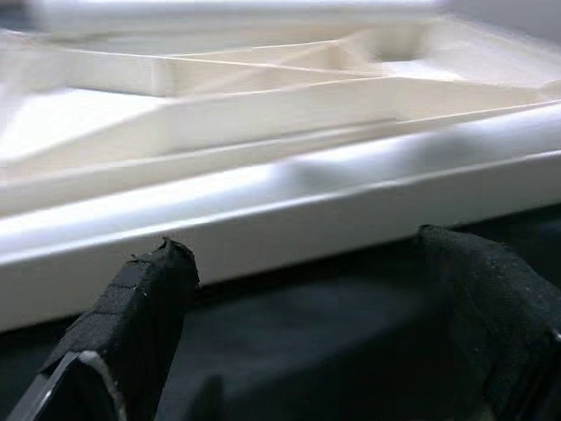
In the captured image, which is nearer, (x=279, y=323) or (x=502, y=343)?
(x=502, y=343)

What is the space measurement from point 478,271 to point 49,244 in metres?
0.111

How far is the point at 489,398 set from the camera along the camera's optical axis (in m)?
0.070

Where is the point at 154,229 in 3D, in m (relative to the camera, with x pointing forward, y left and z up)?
(0.114, 0.038, -0.006)

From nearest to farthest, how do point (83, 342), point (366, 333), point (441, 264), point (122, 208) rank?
1. point (83, 342)
2. point (441, 264)
3. point (122, 208)
4. point (366, 333)

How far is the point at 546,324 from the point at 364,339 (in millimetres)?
81

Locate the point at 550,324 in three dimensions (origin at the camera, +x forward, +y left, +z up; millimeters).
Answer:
(60, -44, -18)

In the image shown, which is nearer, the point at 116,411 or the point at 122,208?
the point at 116,411

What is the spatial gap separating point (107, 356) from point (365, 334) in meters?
0.097

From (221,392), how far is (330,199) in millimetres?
72

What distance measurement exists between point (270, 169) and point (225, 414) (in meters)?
0.080

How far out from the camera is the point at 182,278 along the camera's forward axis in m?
0.093

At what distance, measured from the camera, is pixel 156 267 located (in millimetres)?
82

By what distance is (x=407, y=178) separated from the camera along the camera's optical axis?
13.5 centimetres

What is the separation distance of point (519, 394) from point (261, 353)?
0.276ft

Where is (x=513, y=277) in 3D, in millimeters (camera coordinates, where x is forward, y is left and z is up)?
(70, -44, -13)

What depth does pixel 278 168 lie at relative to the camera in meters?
0.130

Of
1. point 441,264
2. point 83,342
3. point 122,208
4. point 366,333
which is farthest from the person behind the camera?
point 366,333

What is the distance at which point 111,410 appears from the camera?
6.3cm

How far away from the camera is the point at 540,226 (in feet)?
0.550

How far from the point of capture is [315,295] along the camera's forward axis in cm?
14.9

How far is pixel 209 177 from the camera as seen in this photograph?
12.6 centimetres

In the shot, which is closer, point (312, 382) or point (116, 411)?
point (116, 411)
